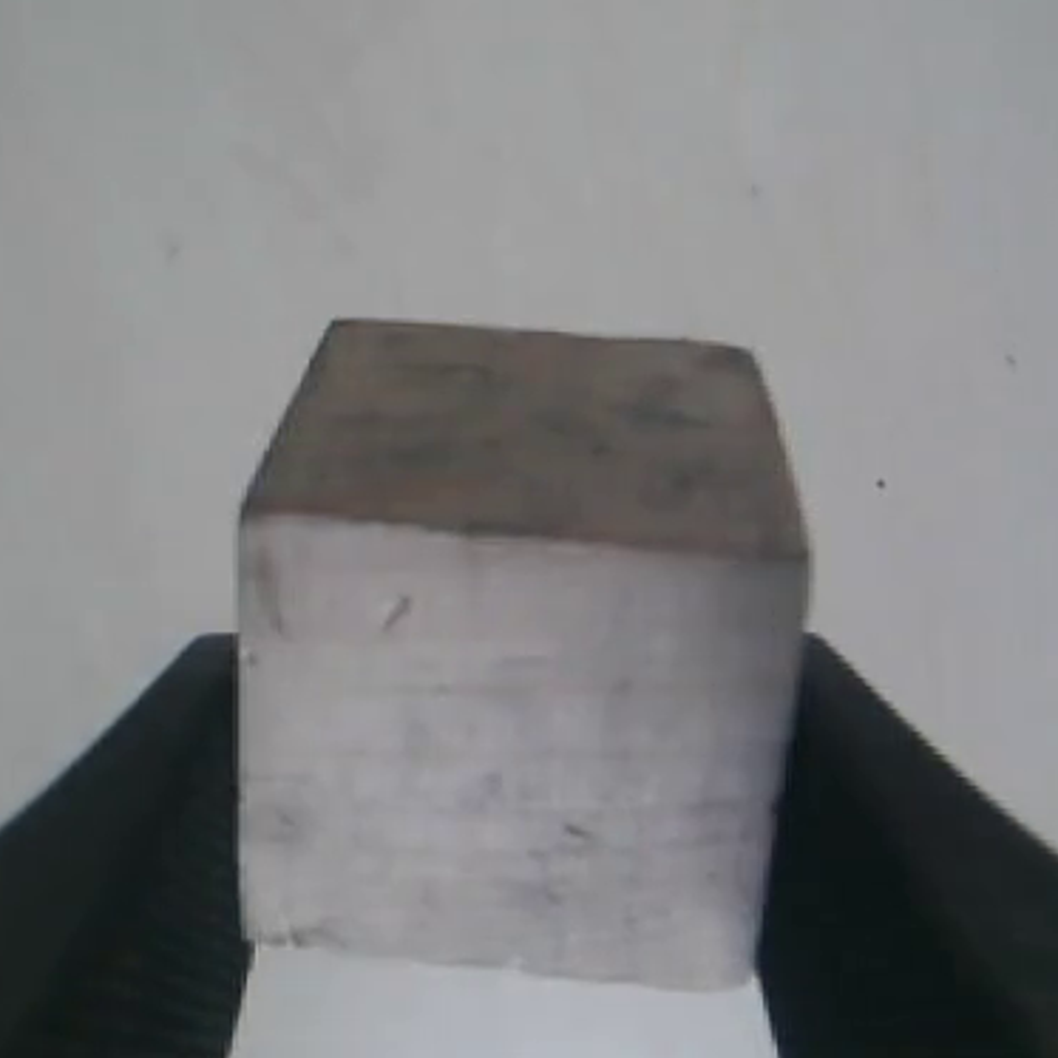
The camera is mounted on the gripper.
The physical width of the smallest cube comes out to 4 centimeters.
